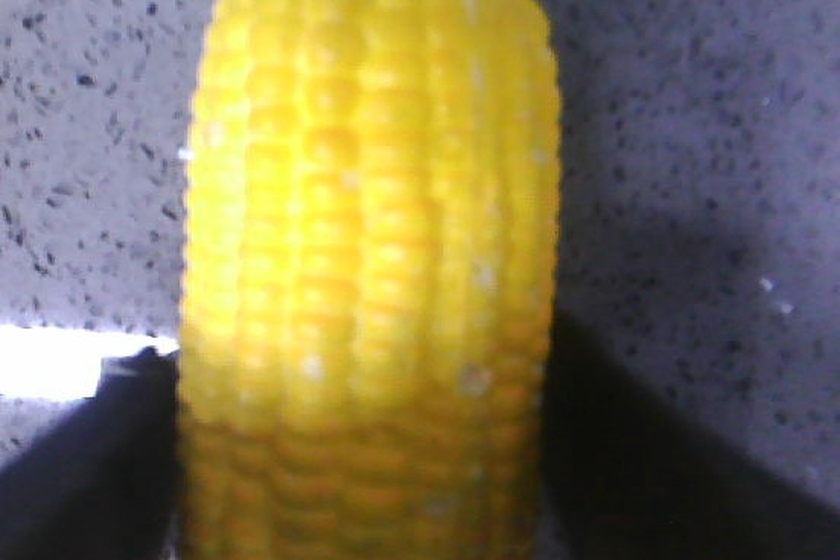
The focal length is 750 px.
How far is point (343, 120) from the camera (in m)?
0.089
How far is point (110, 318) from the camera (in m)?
0.137
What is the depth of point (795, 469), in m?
0.133
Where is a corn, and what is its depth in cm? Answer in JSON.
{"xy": [375, 165], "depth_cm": 8.8}
